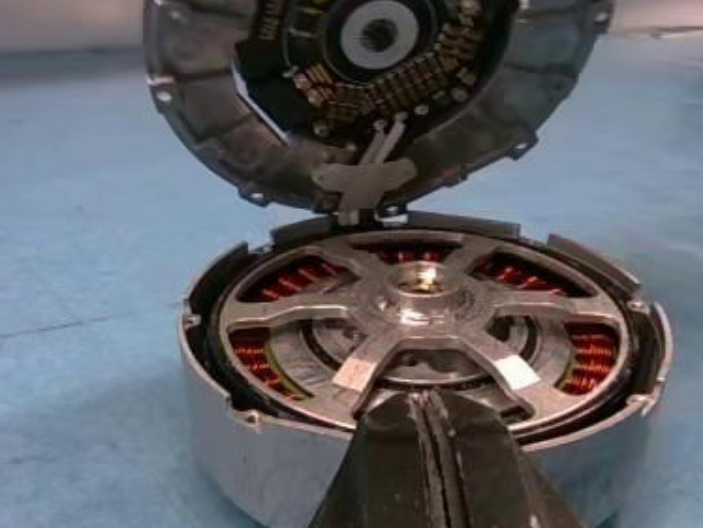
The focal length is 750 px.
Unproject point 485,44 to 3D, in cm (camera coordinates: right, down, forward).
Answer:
(2.4, -3.9, 13.7)

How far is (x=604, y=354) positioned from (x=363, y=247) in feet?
0.174

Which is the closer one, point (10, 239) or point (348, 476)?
point (348, 476)

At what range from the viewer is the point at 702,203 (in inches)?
11.90

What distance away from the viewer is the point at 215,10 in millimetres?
123

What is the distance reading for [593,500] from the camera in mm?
115

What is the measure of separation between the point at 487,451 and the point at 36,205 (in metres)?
0.236

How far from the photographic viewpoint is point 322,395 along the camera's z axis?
0.115 meters

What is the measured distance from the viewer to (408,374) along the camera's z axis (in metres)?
0.121

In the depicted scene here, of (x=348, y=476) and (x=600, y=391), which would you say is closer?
(x=348, y=476)

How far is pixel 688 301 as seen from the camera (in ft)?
0.722

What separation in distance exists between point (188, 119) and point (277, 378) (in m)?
0.053

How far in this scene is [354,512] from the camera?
72mm

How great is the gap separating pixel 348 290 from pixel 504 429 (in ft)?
0.195

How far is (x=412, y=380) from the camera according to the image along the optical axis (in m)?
0.120

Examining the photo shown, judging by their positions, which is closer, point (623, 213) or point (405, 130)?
point (405, 130)

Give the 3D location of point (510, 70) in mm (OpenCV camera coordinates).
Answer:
(29, -35, 138)

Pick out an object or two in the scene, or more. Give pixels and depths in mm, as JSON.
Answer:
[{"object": "lid", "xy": [373, 32], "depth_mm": 134}, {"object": "spoked rotor", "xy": [418, 314], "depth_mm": 131}, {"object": "motor housing", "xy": [297, 466], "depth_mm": 107}]
